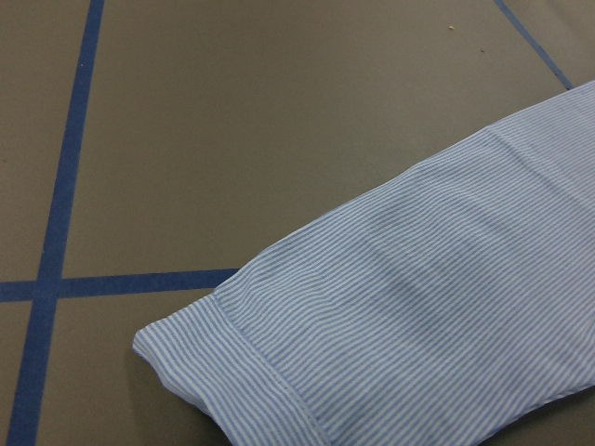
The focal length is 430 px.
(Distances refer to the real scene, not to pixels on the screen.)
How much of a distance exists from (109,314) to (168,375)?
45 millimetres

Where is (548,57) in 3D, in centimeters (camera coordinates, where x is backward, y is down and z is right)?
(-41.5, -16.3, 24.1)

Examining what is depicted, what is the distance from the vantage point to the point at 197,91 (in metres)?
0.29

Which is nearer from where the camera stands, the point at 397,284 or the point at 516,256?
the point at 397,284

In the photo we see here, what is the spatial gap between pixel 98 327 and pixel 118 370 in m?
0.02

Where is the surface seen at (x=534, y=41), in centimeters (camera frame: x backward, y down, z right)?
(-42.9, -18.4, 23.5)

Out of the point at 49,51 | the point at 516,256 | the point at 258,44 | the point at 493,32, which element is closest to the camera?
the point at 516,256

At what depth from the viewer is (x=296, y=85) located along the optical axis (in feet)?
1.04

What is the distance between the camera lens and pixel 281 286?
0.21m

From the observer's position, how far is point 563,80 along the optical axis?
1.293 feet

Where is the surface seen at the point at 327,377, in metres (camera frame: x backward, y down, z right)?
(-0.181, 0.064, 0.012)

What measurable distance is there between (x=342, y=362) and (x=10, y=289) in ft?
0.49

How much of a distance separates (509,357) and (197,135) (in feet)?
0.70

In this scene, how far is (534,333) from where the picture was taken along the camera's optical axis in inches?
8.85

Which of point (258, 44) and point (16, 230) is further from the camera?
point (258, 44)

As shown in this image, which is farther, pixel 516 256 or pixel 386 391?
pixel 516 256

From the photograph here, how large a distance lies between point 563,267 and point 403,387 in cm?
13.9

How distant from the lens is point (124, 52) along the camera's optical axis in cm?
30.2

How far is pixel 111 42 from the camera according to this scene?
1.006 ft

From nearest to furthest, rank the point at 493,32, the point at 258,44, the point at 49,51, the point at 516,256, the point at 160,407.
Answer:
the point at 160,407, the point at 516,256, the point at 49,51, the point at 258,44, the point at 493,32

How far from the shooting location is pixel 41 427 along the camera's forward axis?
16.3 centimetres

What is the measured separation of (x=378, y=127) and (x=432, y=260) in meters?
0.11

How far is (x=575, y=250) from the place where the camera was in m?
0.27
